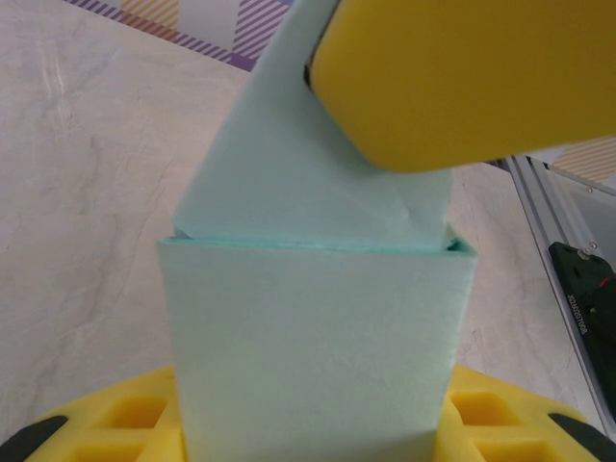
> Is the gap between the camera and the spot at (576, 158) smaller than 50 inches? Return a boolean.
True
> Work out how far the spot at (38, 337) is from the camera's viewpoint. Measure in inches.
8.2
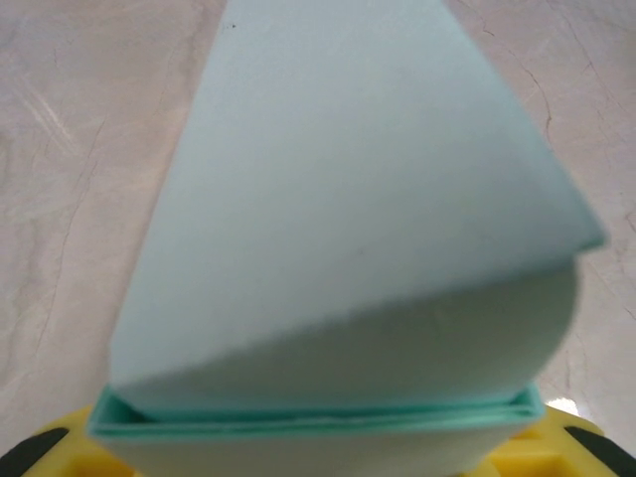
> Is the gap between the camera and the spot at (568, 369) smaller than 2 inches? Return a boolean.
False
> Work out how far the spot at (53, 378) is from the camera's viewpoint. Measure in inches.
6.1
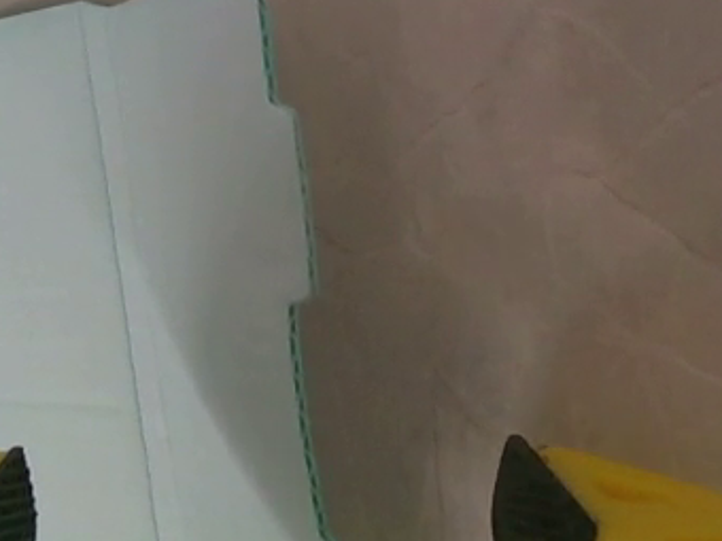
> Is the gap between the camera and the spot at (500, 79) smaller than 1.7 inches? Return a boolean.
False
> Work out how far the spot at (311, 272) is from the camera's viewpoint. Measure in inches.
4.3
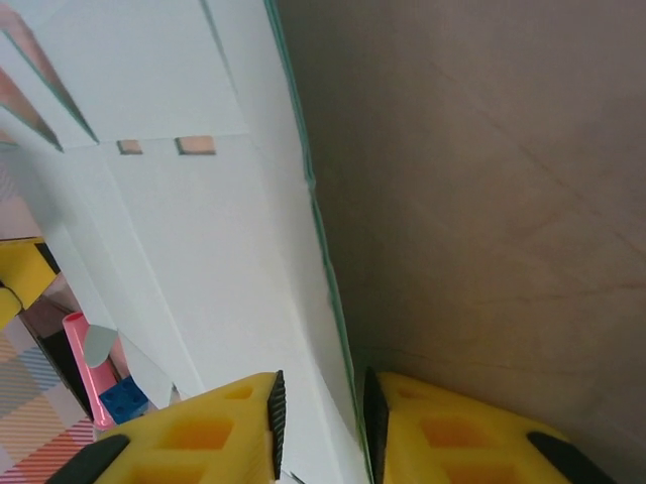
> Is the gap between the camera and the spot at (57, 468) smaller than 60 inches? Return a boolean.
True
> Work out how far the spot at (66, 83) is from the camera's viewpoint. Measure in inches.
5.8
